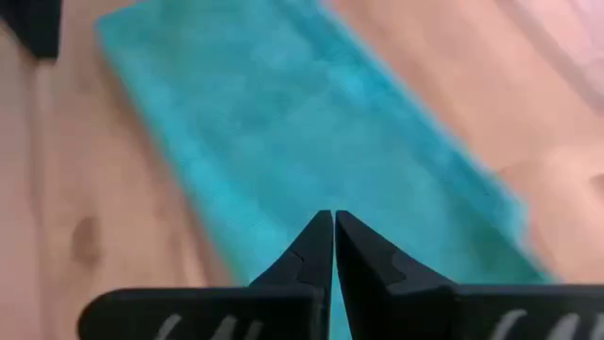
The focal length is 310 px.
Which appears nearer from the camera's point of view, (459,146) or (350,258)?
(350,258)

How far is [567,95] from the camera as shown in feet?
0.60

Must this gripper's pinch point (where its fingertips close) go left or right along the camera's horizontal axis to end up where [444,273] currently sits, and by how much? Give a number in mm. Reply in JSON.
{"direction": "right", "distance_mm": 63}

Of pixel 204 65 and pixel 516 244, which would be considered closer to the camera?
pixel 516 244

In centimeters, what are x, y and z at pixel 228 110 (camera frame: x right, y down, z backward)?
(-5.1, -4.1, -20.4)

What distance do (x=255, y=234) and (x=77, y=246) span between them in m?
0.11

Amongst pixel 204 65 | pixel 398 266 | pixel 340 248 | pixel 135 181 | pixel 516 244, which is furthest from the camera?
pixel 204 65

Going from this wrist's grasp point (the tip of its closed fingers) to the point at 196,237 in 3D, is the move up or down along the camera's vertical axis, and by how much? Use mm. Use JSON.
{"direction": "down", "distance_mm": 21}

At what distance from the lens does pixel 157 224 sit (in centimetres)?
18.6

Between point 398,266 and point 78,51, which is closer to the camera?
point 398,266

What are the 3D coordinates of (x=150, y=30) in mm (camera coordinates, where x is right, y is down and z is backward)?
(-118, -107, -232)

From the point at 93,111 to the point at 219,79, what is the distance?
9.3cm

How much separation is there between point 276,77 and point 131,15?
0.13m

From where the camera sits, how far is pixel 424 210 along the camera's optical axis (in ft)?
0.57

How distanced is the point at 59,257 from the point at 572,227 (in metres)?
0.29

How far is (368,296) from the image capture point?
0.222ft

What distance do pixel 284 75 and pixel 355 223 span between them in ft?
0.47

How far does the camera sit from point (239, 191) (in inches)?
7.35

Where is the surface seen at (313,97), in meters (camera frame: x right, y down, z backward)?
(0.006, -0.048, -0.201)

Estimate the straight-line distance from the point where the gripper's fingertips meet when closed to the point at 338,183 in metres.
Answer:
0.07

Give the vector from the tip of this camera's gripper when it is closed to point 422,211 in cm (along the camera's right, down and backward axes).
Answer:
(5.6, 0.4, -6.4)

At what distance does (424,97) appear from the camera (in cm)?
19.4

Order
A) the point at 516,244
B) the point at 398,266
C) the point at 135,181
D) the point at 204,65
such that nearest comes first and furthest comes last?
the point at 398,266 → the point at 516,244 → the point at 135,181 → the point at 204,65

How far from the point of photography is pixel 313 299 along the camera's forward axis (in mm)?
35

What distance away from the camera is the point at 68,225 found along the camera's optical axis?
19.1cm

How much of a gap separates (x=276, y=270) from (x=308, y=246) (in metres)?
0.01

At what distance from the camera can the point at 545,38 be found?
197 mm
